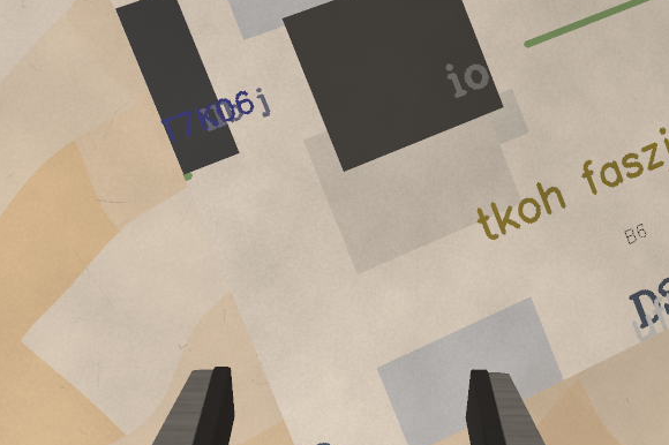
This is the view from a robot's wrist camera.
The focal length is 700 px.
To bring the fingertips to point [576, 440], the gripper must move 7 cm right, 10 cm down and 9 cm forward.
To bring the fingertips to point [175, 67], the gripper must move 5 cm left, 1 cm up and 12 cm forward.
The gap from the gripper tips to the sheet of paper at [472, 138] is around 14 cm.
